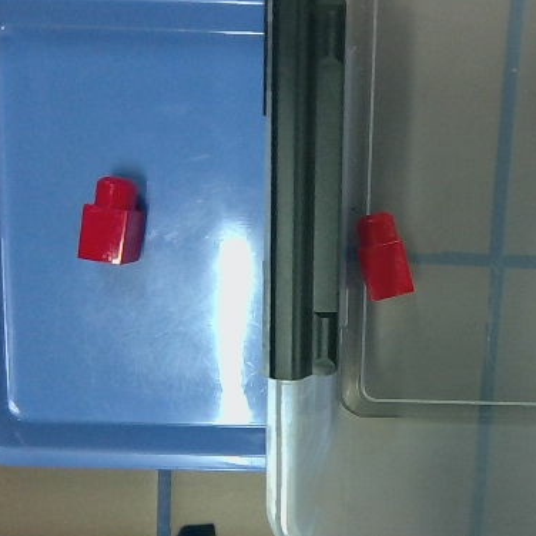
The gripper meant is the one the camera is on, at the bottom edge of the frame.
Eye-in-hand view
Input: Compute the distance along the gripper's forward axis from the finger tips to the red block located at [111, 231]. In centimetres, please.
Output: 29 centimetres
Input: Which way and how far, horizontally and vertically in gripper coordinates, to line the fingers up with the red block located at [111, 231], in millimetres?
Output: left by 183 millimetres and up by 69 millimetres
